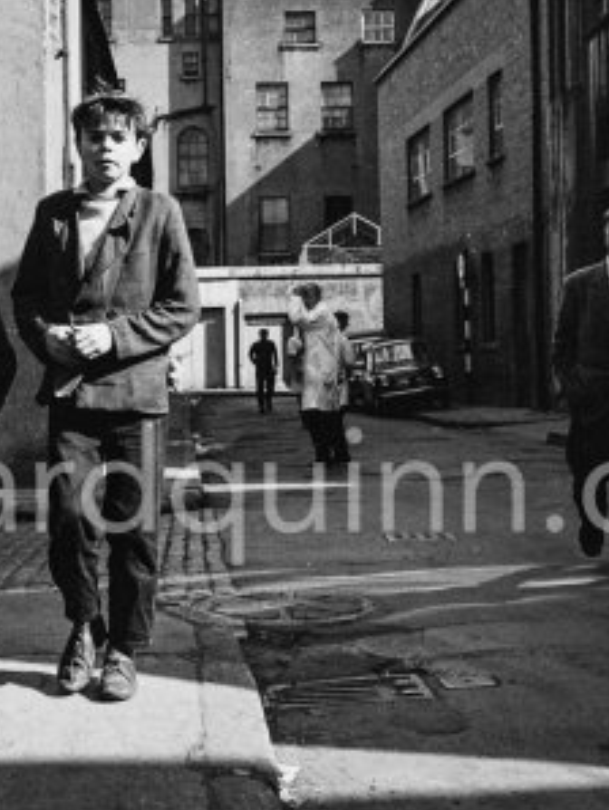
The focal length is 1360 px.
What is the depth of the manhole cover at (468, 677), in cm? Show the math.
Edges: (435, 679), (497, 680)
Real size: about 21.4 cm
Apparent size = sqrt((497 - 435)^2 + (680 - 679)^2) = 62 px
Depth = focal length * real size / apparent size = 1360 * 21.4 / 62 = 469.4 cm
